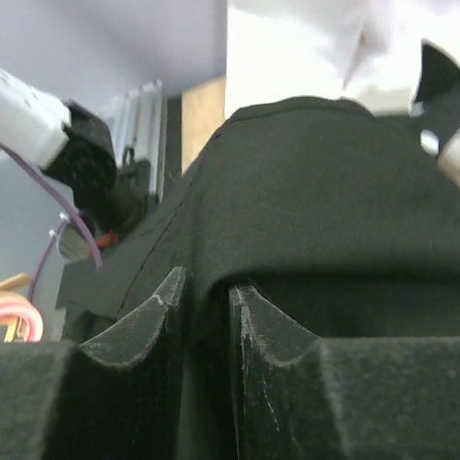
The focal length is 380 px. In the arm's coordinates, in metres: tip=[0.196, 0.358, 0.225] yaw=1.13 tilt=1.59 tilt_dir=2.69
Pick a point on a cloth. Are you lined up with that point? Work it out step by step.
Cloth: at (328, 209)
Where the gripper would land if lowered vertically: (205, 272)
Offset right in the picture ≈ 0.051 m
Offset up in the picture ≈ 0.019 m
Picture right, in the arm's axes = (cos(yaw), sin(yaw)) = (cos(1.13), sin(1.13)) = (0.427, 0.904)
Picture up, in the arm's axes = (-sin(yaw), cos(yaw)) = (-0.904, 0.427)
Move = offset right × picture right + offset up × picture up = 0.051 × (0.427, 0.904) + 0.019 × (-0.904, 0.427) = (0.005, 0.054) m
New position = tip + move = (0.196, 0.358) + (0.005, 0.054) = (0.201, 0.412) m
Distance to move = √(0.005² + 0.054²) = 0.054 m
Lined up (within 0.02 m)? 0.054 ≥ 0.02, so no
